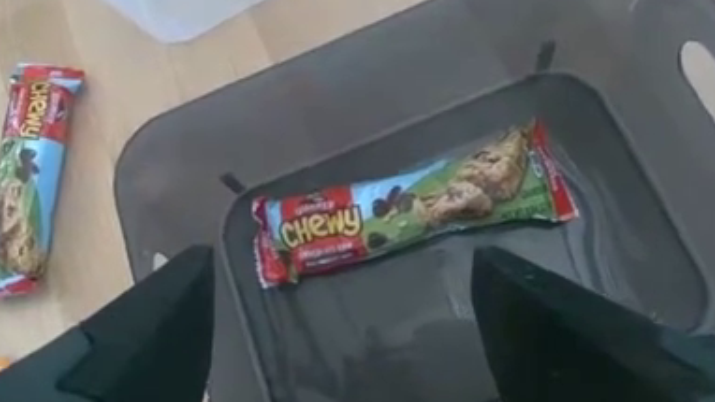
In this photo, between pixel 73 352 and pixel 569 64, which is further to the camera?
pixel 569 64

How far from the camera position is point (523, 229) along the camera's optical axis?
0.26m

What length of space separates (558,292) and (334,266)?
174 mm

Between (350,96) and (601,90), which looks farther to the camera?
(601,90)

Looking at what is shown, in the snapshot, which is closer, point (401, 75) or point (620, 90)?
point (401, 75)

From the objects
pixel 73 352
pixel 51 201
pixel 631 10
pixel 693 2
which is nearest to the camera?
pixel 73 352

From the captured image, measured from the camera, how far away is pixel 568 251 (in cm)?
25.8

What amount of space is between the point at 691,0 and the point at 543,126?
0.268 feet

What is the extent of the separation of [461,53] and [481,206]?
0.06 metres

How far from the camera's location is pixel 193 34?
305 millimetres

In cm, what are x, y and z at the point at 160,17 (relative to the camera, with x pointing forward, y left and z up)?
(28.1, 9.6, 8.9)

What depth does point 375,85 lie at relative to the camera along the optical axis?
234mm

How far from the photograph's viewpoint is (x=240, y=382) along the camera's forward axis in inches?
10.21

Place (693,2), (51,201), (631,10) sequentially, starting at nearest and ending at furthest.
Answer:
(693,2), (631,10), (51,201)

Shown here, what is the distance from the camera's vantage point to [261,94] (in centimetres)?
20.5

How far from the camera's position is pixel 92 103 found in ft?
1.00

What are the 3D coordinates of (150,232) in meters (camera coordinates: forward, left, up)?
(0.210, 0.074, -0.011)

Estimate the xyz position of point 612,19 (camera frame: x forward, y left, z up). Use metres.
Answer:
(0.229, -0.091, 0.066)

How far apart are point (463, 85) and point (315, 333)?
124mm

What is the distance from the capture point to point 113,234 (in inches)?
11.25

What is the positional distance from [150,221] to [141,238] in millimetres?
11

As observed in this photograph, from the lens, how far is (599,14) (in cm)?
22.8

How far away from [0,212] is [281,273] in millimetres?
143
